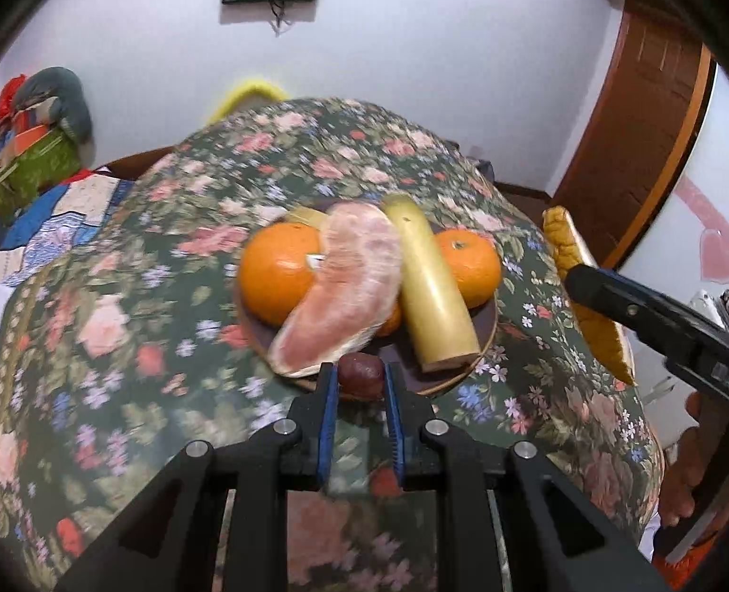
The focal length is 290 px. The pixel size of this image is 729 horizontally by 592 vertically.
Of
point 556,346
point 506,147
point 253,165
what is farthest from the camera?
point 506,147

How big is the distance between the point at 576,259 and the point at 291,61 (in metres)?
1.379

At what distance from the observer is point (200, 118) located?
100.8cm

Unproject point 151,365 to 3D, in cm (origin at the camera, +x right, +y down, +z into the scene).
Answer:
(-13.1, 4.3, 14.0)

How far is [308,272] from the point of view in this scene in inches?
6.03

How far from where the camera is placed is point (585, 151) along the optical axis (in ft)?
4.678

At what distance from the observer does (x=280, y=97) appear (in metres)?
1.055

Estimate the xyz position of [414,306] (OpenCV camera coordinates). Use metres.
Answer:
(0.027, 0.006, 0.157)

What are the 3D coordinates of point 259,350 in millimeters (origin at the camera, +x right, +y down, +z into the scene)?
(-60, 31, 157)

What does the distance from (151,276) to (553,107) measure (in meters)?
2.199

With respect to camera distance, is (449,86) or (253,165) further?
(449,86)

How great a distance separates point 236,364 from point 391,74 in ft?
4.822

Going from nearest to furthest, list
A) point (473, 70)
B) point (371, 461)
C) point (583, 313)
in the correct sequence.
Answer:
point (583, 313), point (371, 461), point (473, 70)

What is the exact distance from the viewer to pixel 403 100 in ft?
4.028

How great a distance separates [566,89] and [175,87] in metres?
2.255

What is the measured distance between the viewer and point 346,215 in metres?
0.156

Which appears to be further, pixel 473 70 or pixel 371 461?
pixel 473 70

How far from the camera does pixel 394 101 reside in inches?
48.06

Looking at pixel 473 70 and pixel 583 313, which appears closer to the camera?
pixel 583 313

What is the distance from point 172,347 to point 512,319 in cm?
25.4

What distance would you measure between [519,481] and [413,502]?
0.305 ft

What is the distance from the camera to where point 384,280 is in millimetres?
146

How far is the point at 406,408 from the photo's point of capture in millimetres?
86
